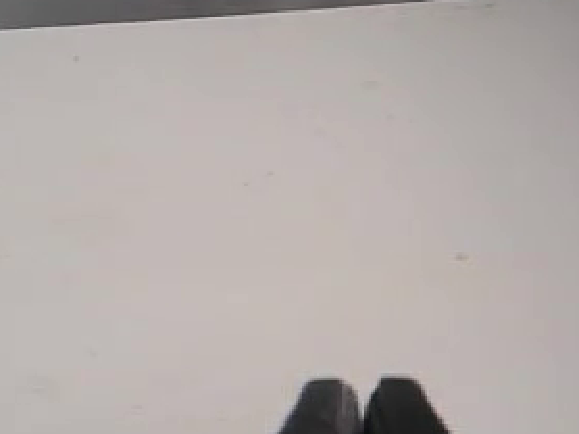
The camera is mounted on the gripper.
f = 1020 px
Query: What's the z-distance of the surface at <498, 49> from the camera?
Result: about 61.6 centimetres
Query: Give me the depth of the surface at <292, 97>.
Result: about 58.0 centimetres
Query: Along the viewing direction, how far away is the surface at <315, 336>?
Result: about 40.6 centimetres
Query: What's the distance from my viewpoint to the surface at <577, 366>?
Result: about 38.2 centimetres
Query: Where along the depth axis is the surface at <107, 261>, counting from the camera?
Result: about 45.8 centimetres
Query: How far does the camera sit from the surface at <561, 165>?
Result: about 50.2 centimetres
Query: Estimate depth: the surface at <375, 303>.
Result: about 42.1 centimetres
